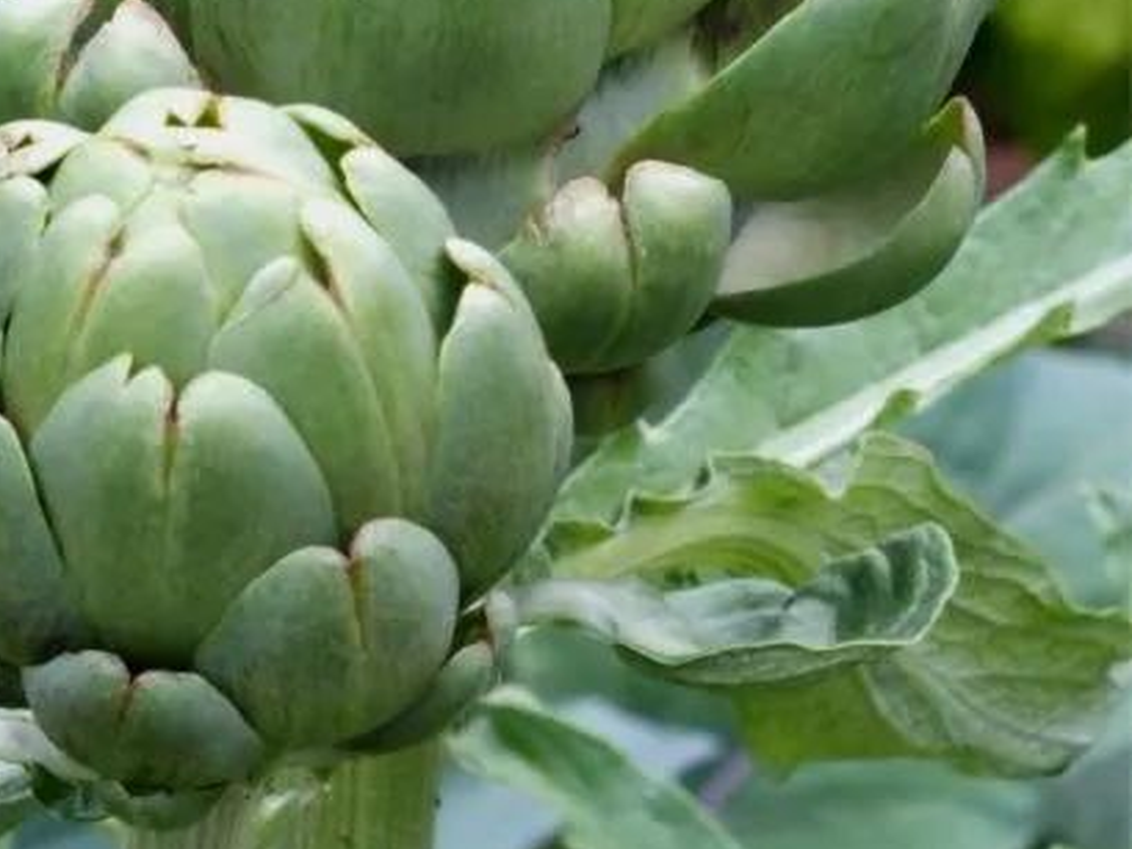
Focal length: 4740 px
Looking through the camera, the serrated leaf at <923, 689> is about 0.514 metres away.
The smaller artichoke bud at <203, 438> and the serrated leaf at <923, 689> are 0.134 metres apart.
